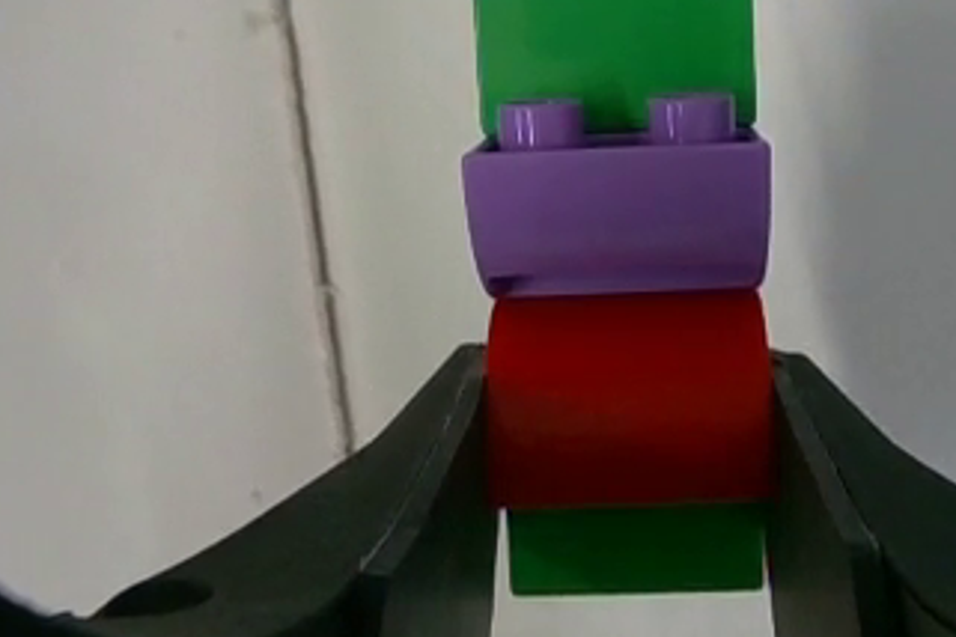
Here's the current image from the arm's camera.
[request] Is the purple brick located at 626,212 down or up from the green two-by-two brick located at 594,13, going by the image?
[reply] Down.
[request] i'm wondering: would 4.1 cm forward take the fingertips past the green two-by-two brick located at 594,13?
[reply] Yes.
